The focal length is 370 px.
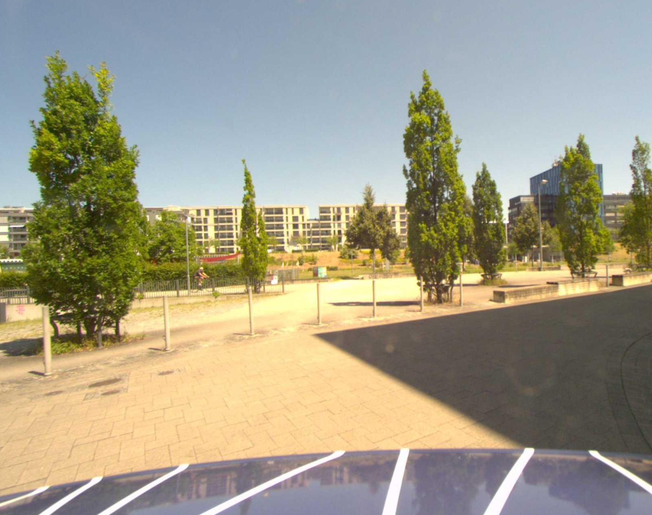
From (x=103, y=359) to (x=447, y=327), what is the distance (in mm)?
6666

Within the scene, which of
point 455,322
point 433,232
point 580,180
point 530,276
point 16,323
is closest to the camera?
point 455,322

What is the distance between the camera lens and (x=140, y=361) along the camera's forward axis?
721cm

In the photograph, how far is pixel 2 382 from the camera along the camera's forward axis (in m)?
6.59

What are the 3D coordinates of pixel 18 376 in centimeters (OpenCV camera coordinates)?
(-458, 186, 687)

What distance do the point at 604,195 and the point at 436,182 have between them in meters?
9.42

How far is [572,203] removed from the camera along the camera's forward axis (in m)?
15.0

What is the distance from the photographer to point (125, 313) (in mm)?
8222

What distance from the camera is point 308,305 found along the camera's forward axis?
15.0m

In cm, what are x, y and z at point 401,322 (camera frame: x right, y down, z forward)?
(199, 167, 919)

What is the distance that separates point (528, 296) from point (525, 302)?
0.27 m

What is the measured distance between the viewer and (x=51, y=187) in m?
8.38

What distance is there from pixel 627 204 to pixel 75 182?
39949mm

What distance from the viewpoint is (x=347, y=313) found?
11685 millimetres

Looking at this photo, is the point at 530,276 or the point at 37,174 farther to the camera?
the point at 530,276

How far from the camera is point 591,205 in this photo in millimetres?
15086

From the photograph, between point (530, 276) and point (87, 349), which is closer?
point (87, 349)

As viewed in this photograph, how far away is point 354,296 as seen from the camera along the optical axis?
59.2ft

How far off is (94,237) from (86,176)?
4.10 ft

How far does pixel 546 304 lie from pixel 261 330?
882 cm

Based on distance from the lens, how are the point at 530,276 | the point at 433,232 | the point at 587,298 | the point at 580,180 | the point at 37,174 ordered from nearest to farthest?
1. the point at 37,174
2. the point at 433,232
3. the point at 587,298
4. the point at 580,180
5. the point at 530,276

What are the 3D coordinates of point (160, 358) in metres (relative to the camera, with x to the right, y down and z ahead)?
(-2.71, 1.76, 7.12)

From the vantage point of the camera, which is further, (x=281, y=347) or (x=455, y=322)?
(x=455, y=322)
